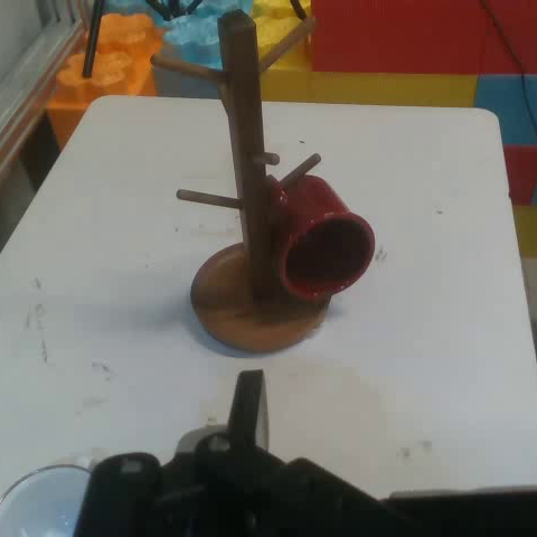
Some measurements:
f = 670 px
> How wide should I open the fingers to get around the red mug at (324, 243) in centimeters?
9.4 cm
